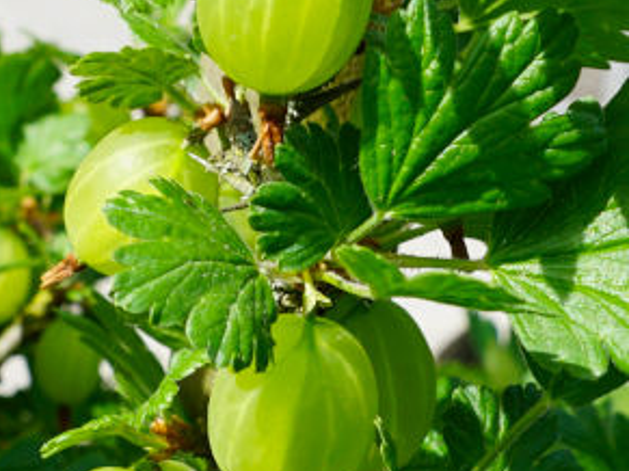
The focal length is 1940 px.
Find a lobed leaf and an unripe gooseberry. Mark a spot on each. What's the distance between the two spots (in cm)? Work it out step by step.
Lobed leaf: at (470, 115), depth ≈ 20.9 cm
Unripe gooseberry: at (295, 415), depth ≈ 21.0 cm
Gap across the image ≈ 3.8 cm
Depth gap = 21.0 − 20.9 = 0.1 cm
Total distance = √(gap across the image² + depth gap²) = √(3.8² + 0.1²) = 3.8 cm
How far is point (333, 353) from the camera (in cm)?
21.2
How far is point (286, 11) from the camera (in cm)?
20.2
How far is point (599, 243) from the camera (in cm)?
21.3
